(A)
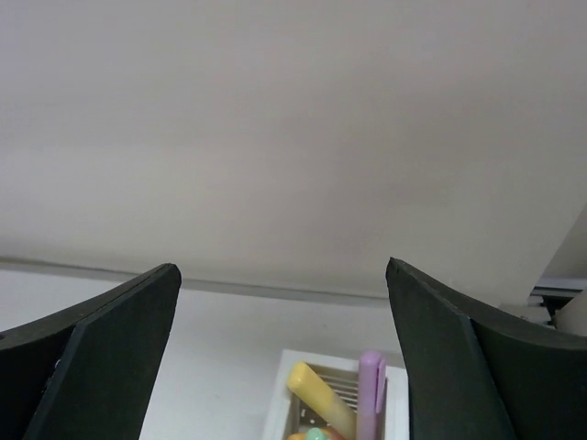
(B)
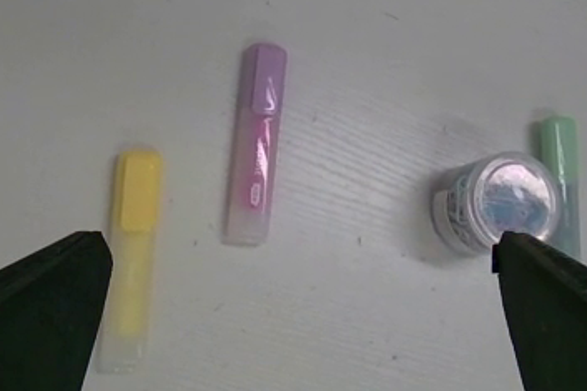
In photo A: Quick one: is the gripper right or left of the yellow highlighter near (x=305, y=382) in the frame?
left

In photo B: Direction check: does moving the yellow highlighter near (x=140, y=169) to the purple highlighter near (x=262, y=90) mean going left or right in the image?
right

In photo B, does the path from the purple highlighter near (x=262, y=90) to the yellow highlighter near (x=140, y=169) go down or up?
down

